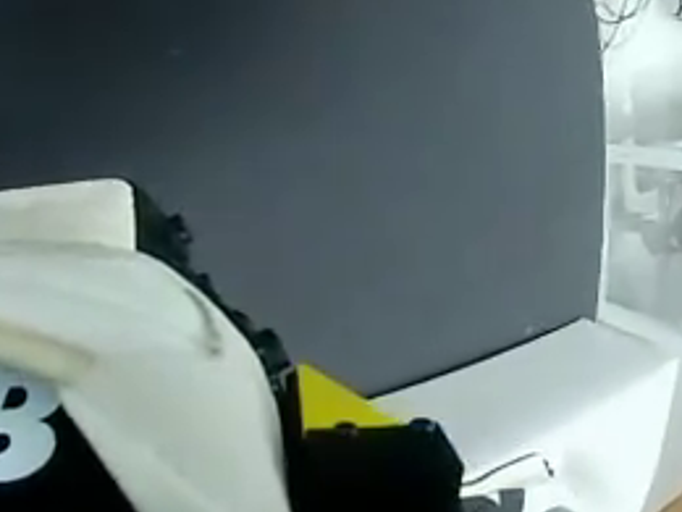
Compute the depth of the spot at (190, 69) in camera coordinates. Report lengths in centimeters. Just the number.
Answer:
36
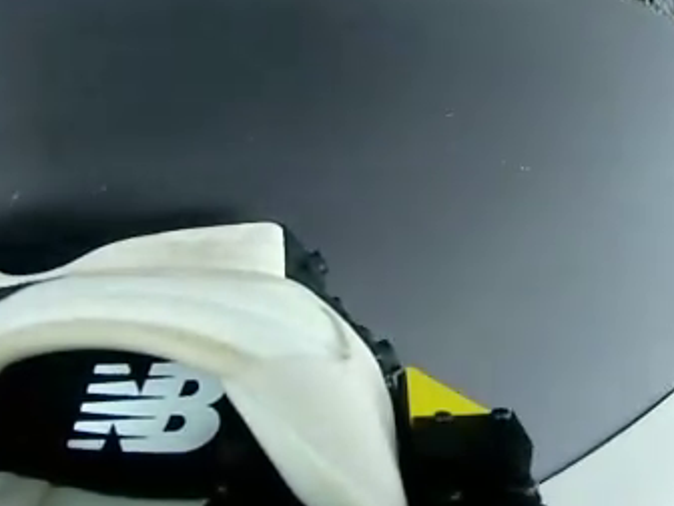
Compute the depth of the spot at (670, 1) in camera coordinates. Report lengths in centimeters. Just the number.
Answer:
103
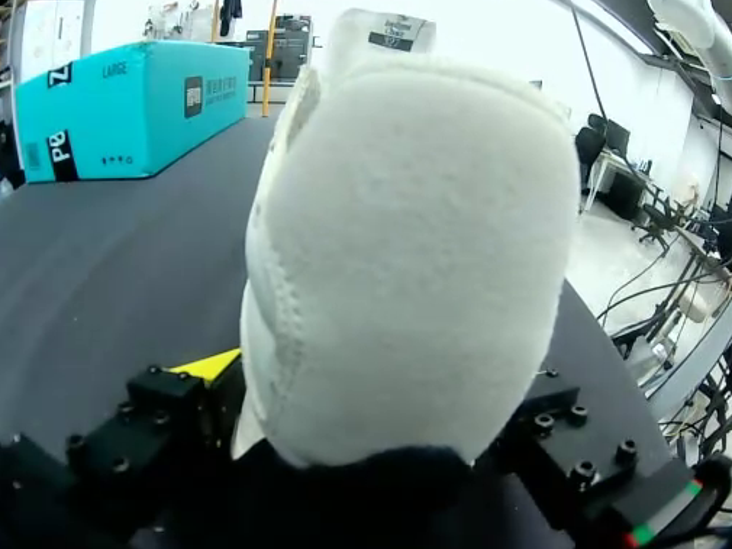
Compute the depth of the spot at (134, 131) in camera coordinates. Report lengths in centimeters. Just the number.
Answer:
23
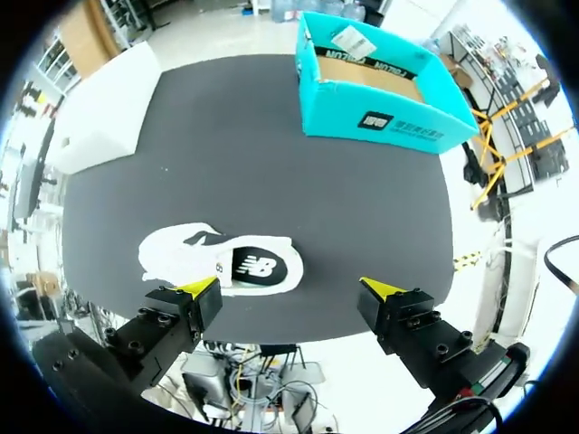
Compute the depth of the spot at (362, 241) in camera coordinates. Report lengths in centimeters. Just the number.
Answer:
35
